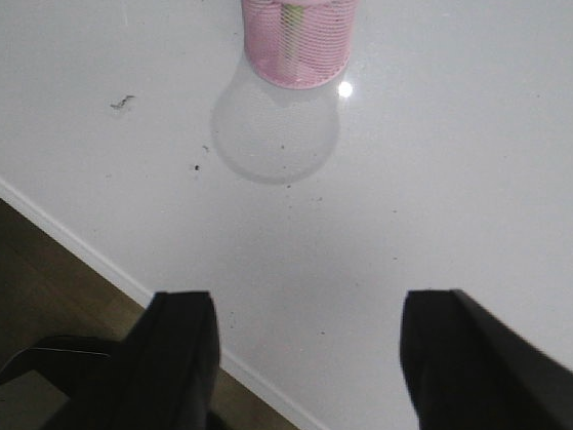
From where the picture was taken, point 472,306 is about 10.2 centimeters away.
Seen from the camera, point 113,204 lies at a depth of 34.3 centimeters.
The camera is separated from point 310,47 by 33.0 centimeters.
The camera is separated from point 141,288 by 32.6 centimeters.
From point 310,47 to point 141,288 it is 19.0 centimeters.
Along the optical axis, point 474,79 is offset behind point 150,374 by 29.5 centimeters.
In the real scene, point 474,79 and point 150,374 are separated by 36.3 centimeters, point to point.
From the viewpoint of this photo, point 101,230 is 33.7 centimeters away.
